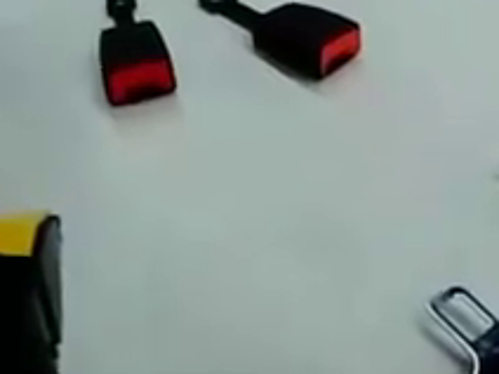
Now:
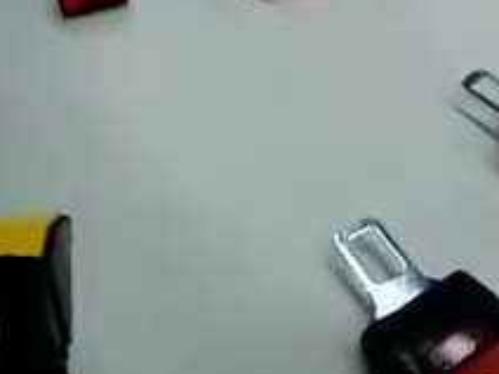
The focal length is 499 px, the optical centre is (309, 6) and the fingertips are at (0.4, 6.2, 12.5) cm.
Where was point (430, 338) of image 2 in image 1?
out of view
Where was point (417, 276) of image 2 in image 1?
out of view
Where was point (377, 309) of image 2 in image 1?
[472, 362]
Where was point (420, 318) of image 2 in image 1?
out of view
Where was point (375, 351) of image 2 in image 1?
out of view
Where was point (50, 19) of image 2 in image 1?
[97, 108]
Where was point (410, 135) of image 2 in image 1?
[469, 209]
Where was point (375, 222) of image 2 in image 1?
[460, 289]
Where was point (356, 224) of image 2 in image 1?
[444, 293]
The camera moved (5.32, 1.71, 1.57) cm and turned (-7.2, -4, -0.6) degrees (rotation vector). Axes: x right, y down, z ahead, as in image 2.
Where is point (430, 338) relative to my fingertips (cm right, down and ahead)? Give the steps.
Match in image 1: out of view, so can't triangulate
Estimated depth ≈ 13.0 cm
Right of the camera ≈ 3.8 cm
Down from the camera ≈ 10.6 cm
From the fingertips = (right, down, depth) - fingertips = (3.8, 10.6, 13.0) - (0.4, 6.2, 12.5) = (3.4, 4.4, 0.5) cm
If I closed now, would that point be between the fingertips? no
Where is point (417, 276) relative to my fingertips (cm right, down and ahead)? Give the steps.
Match in image 1: out of view, so can't triangulate
Estimated depth ≈ 16.7 cm
Right of the camera ≈ 4.1 cm
Down from the camera ≈ 10.3 cm
From the fingertips = (right, down, depth) - fingertips = (4.1, 10.3, 16.7) - (0.4, 6.2, 12.5) = (3.7, 4.1, 4.2) cm
If I closed now, would that point be between the fingertips? no
